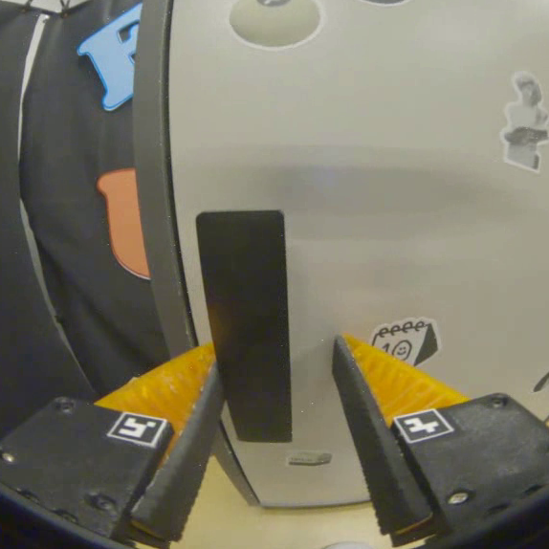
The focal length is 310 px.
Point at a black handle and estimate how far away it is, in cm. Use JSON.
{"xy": [248, 320], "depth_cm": 11.2}
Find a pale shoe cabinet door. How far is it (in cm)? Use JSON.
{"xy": [416, 188], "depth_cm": 13.7}
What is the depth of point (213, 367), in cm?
11.4
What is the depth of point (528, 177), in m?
0.13
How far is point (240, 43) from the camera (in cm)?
12.9
